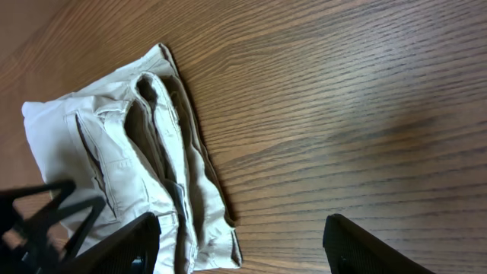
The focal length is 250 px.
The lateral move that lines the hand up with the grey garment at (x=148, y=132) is eleven centimetres left.
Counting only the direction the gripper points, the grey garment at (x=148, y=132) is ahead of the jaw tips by eighteen centimetres.
